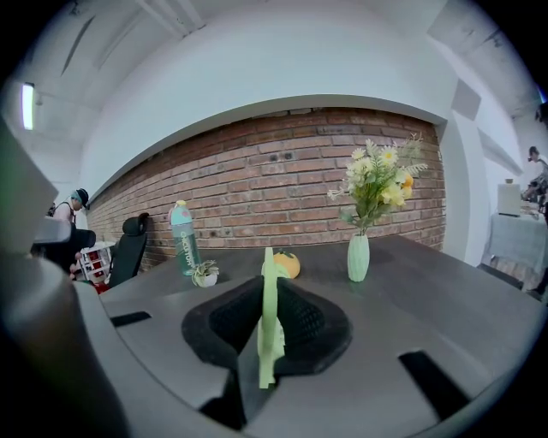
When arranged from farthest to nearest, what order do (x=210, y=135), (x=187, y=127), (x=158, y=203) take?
(x=158, y=203) > (x=210, y=135) > (x=187, y=127)

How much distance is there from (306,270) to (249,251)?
0.319m

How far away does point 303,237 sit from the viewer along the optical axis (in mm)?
626

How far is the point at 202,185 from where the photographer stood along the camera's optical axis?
0.686m

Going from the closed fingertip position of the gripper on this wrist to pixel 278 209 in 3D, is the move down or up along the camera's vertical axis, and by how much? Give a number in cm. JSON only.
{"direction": "up", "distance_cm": 8.6}

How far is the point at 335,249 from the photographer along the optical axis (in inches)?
20.71

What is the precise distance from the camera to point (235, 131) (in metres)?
0.619

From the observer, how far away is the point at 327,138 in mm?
553

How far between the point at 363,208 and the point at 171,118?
3.278 feet

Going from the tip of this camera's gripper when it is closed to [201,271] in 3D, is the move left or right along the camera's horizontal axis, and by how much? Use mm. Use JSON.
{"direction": "left", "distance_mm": 187}

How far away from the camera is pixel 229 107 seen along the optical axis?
18.79 inches

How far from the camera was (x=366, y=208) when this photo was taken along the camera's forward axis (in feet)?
0.823

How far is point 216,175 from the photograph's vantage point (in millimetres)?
665

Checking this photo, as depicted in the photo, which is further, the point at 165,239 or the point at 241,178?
the point at 165,239

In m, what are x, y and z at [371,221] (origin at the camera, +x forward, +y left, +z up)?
(0.260, -0.234, -0.015)

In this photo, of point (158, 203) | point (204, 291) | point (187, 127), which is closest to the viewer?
point (204, 291)

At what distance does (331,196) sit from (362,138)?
0.570m

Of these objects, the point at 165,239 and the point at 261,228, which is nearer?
the point at 261,228

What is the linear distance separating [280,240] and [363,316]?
0.488 m

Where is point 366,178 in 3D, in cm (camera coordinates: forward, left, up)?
(20.6, -17.9, 7.0)

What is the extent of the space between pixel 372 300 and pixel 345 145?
0.644 metres

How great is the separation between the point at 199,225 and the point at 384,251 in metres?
0.936

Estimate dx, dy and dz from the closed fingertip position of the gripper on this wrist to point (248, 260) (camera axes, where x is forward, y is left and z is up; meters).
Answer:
(0.422, 0.090, -0.137)

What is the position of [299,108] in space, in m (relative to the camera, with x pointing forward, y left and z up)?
(0.509, -0.134, 0.518)

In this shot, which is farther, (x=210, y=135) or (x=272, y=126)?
(x=210, y=135)

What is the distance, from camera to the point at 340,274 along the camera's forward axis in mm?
346

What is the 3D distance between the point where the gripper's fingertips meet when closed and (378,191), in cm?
26.4
